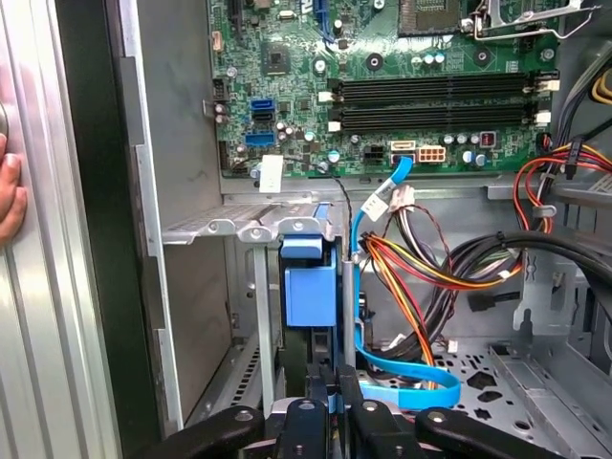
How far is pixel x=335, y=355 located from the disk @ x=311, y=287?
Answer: Around 38 mm.
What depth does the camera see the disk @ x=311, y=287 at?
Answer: Around 161 mm.
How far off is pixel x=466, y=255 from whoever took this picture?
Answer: Around 259 mm.
